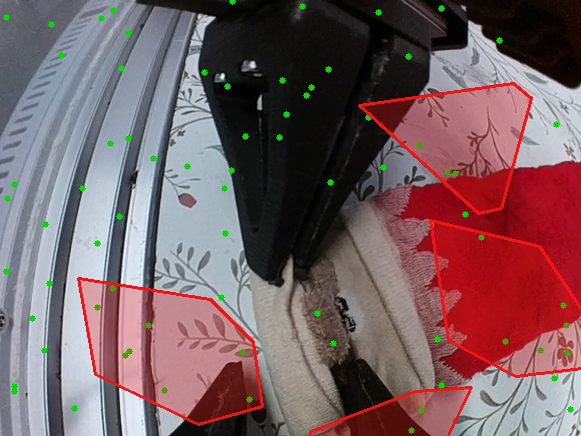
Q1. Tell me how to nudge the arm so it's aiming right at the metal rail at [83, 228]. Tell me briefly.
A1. Just 9.4 centimeters to the left and 3.2 centimeters up.

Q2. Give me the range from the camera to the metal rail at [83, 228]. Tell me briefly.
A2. About 11.7 centimeters.

